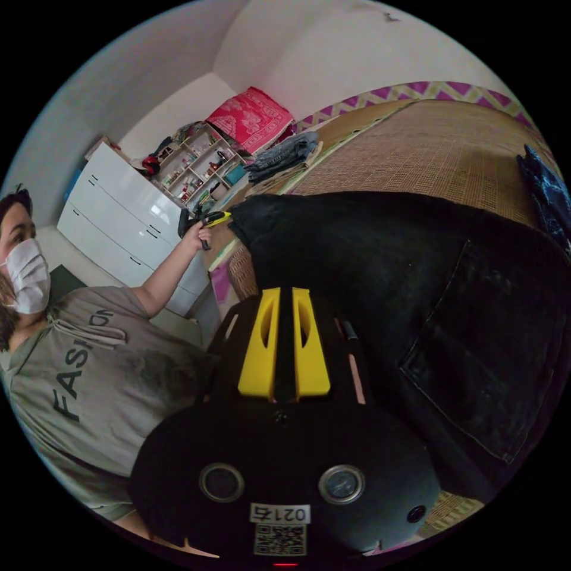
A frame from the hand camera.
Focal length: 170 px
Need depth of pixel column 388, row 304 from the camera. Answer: It's about 215 millimeters away.
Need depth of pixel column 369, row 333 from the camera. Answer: It's about 212 millimeters away.
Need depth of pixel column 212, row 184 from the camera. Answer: It's about 2707 millimeters away.
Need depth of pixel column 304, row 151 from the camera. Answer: It's about 667 millimeters away.
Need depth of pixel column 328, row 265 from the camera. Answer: It's about 326 millimeters away.
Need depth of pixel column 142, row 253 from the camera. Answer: It's about 2122 millimeters away.
